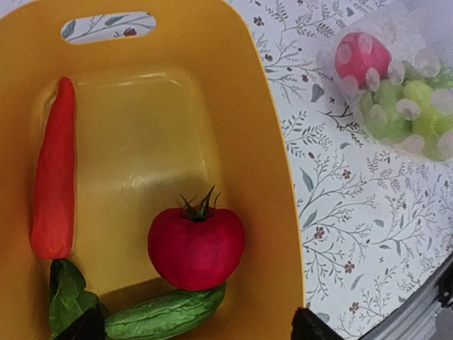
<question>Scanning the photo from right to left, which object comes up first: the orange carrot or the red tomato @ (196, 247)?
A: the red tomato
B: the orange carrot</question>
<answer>A</answer>
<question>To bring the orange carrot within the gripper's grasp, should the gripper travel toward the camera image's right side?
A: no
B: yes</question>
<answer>A</answer>
